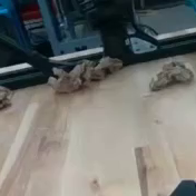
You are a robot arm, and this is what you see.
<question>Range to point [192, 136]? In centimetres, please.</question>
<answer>45.2cm</answer>
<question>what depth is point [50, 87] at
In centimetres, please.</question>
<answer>74.5cm</answer>
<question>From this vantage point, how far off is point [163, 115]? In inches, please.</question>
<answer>20.7in</answer>
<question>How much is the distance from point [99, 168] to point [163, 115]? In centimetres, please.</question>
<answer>14.1cm</answer>
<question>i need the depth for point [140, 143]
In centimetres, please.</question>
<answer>47.0cm</answer>
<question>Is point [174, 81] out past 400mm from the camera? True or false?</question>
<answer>True</answer>
